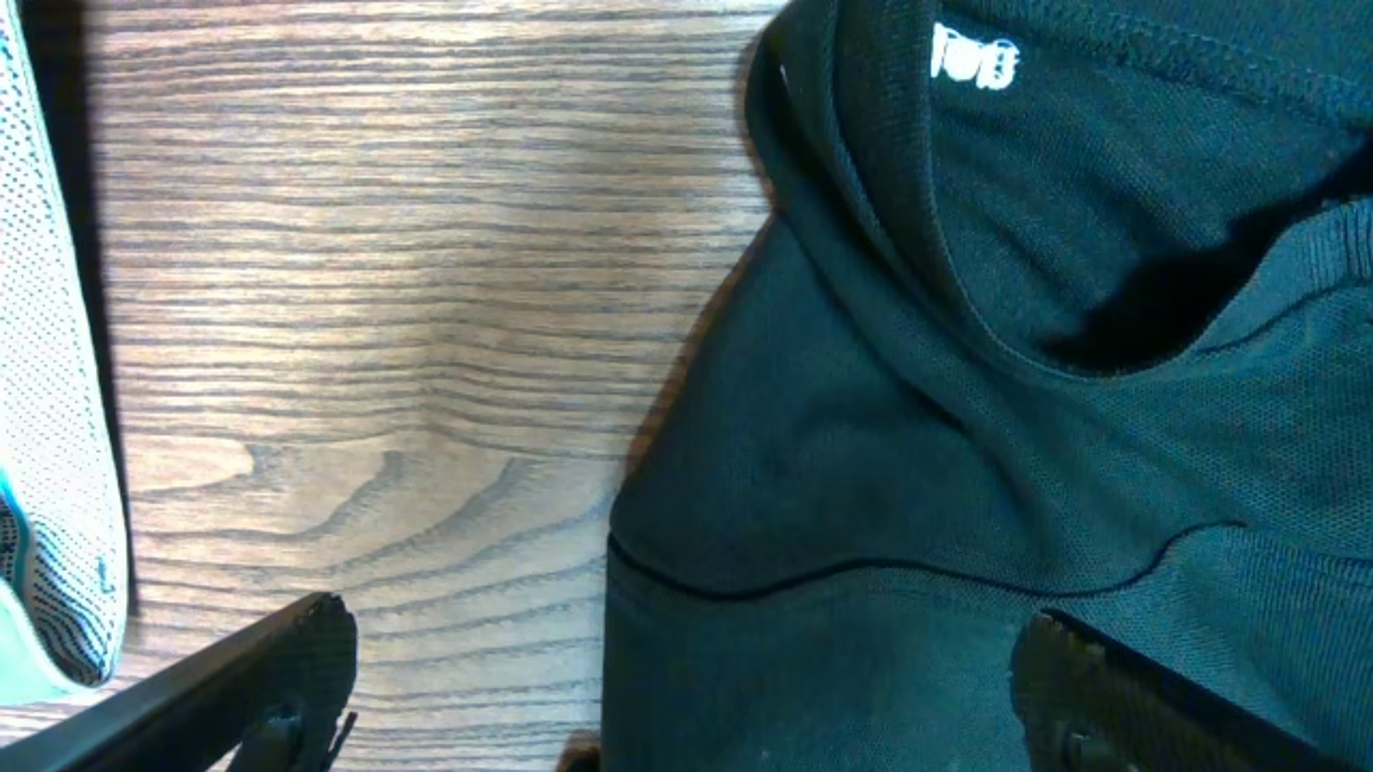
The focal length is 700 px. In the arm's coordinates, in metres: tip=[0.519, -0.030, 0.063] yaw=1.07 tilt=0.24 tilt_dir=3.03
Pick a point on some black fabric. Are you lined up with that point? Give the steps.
Black fabric: pixel (998, 429)
Spot straight below the gripper: (710, 477)
Error right in the image ≈ 0.060 m
Error up in the image ≈ 0.013 m
Image right, in the arm's axes = (cos(yaw), sin(yaw)) = (cos(1.07), sin(1.07)) = (0.480, 0.877)
Image up, in the arm's axes = (-sin(yaw), cos(yaw)) = (-0.877, 0.480)
Move = error right · image right + error up · image up = 0.060 · (0.480, 0.877) + 0.013 · (-0.877, 0.480) = (0.017, 0.059) m
Goal = tip + move = (0.519, -0.030) + (0.017, 0.059) = (0.536, 0.029) m
Distance to move = √(0.017² + 0.059²) = 0.061 m
Lined up (within 0.02 m)? 0.061 ≥ 0.02, so no
